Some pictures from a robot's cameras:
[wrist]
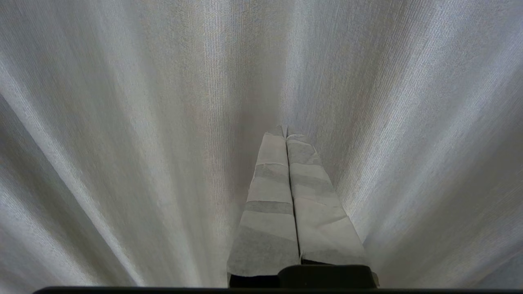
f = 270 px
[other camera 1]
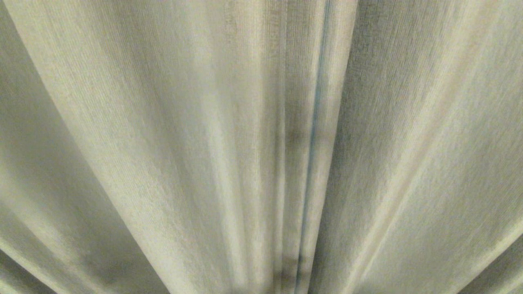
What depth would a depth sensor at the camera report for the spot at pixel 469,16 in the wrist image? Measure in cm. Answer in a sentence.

The spot at pixel 469,16 in the wrist image sits 15.4 centimetres from the camera.

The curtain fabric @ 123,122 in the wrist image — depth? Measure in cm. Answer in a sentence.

The z-distance from the camera to the curtain fabric @ 123,122 in the wrist image is 19.6 centimetres.

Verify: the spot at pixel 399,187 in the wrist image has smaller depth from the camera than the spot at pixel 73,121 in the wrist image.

No

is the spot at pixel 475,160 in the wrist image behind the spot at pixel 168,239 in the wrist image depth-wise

No

